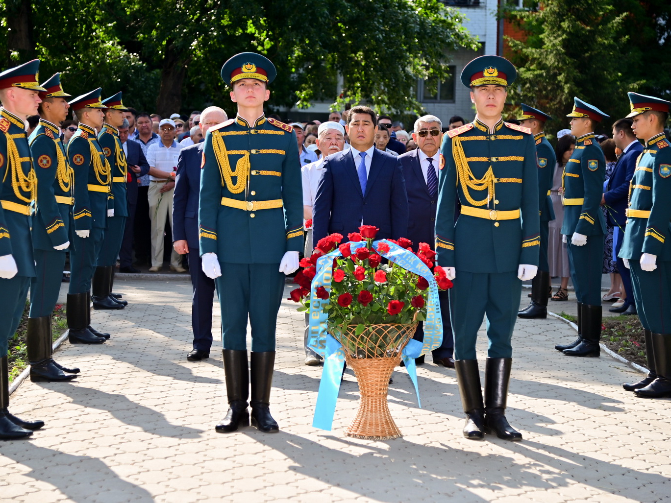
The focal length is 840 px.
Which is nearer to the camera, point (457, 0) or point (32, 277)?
point (32, 277)

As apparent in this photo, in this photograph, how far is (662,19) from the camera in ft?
94.7

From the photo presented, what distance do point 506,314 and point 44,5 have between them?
50.3 feet

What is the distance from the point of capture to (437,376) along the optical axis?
6741 mm

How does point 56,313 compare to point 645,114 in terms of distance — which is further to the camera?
point 56,313

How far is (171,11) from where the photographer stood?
18924 millimetres

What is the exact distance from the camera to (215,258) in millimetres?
5182

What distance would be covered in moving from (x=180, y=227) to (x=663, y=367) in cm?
407

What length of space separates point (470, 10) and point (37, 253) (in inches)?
1101

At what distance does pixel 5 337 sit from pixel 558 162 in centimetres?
771

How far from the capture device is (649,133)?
6441 millimetres

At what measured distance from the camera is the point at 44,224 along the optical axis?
6252 mm

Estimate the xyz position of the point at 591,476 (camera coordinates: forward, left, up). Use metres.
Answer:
(4.54, -1.39, -1.22)

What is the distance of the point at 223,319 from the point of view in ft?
17.4

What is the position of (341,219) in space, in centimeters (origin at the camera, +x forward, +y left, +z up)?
(651, -5, 25)

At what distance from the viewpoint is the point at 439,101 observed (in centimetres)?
3385

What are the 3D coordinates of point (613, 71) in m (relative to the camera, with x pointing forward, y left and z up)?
(24.17, -8.02, 5.18)

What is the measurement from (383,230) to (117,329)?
3.38 metres

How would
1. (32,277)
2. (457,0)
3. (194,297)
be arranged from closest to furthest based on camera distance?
1. (32,277)
2. (194,297)
3. (457,0)

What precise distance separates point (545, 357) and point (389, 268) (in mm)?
2920

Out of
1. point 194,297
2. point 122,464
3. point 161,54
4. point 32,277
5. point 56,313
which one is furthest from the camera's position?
point 161,54

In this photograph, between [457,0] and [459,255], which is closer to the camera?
[459,255]

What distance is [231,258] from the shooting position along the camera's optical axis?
523cm
